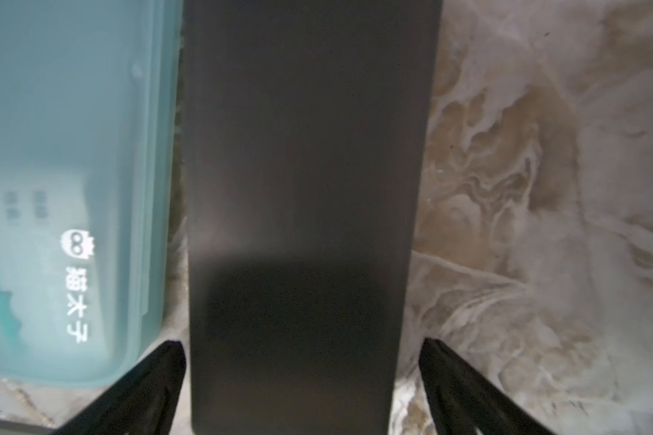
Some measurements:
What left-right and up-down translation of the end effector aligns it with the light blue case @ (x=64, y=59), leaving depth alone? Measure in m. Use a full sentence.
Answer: To aim the arm at the light blue case, jog it 0.074 m to the left and 0.092 m up.
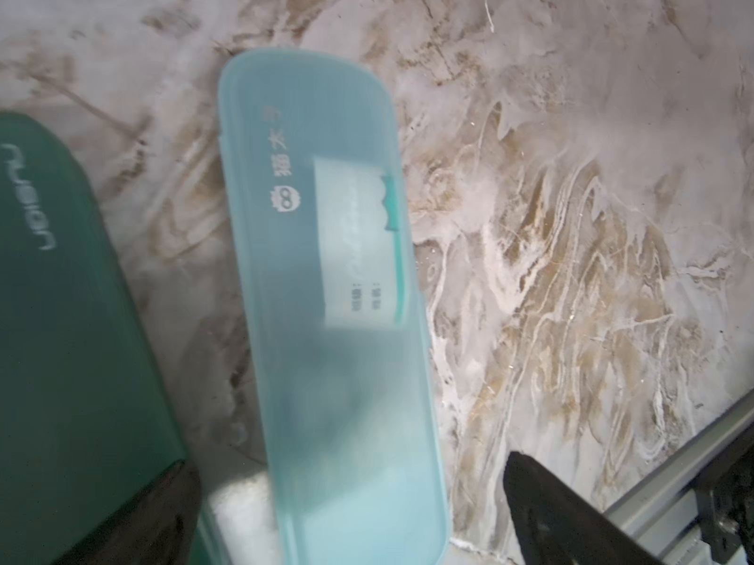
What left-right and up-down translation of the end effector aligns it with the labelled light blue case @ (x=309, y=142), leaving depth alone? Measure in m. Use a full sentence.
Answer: To aim the arm at the labelled light blue case, jog it 0.017 m to the left and 0.081 m up.
